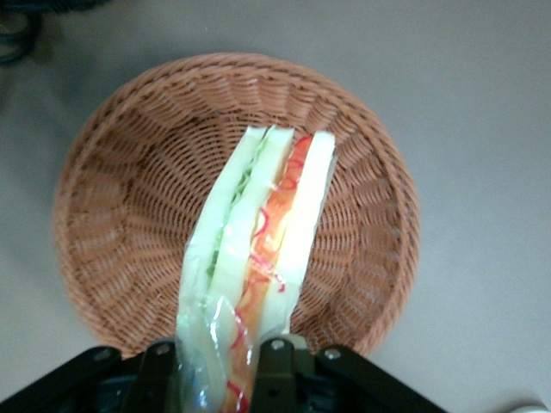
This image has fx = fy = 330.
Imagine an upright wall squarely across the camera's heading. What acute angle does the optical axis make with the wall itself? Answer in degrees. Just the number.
12

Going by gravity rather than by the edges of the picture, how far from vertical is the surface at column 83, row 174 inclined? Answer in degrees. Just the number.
31

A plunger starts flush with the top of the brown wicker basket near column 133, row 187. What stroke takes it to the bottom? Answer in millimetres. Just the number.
47

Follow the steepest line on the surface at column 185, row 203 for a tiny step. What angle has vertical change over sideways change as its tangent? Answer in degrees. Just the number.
5

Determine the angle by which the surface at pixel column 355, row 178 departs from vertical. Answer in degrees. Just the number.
31

